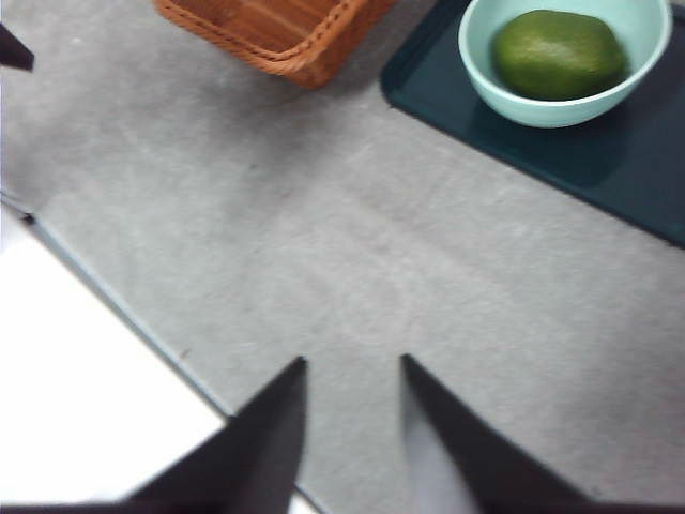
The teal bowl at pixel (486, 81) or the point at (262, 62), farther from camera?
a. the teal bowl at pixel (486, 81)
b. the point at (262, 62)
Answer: b
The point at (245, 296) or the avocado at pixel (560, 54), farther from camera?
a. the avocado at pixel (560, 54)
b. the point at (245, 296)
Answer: b
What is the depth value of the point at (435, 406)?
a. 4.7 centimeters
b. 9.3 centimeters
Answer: b
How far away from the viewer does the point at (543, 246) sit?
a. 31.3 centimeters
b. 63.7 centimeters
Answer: a
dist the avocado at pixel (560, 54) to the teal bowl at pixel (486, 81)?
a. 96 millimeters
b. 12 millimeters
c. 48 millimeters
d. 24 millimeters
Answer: c
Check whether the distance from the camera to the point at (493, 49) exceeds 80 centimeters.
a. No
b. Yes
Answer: a
